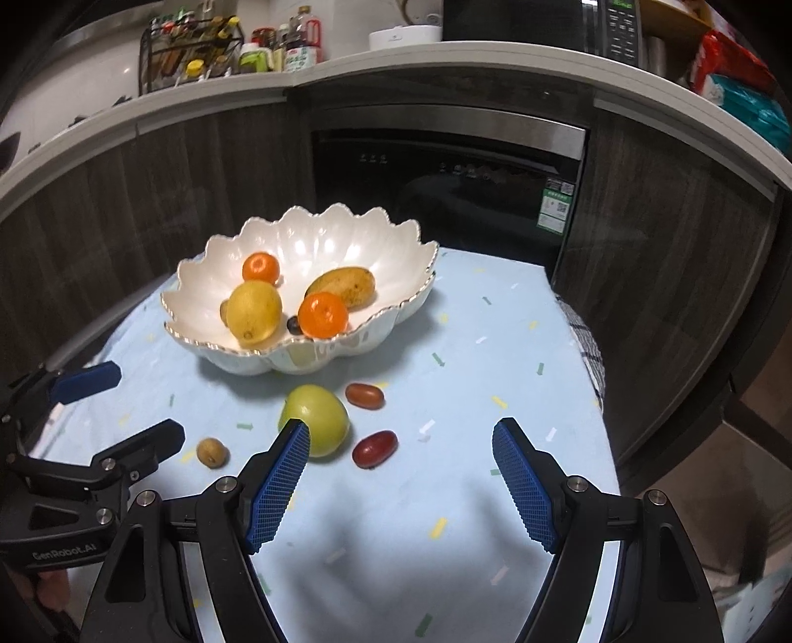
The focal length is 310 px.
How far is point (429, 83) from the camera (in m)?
0.38
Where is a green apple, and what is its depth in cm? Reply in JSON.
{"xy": [317, 411], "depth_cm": 17.9}
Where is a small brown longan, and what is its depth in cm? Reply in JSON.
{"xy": [212, 451], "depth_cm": 17.4}
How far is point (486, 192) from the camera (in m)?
0.45
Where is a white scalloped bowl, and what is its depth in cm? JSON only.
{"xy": [317, 238], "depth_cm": 38.1}
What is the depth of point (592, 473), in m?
0.17
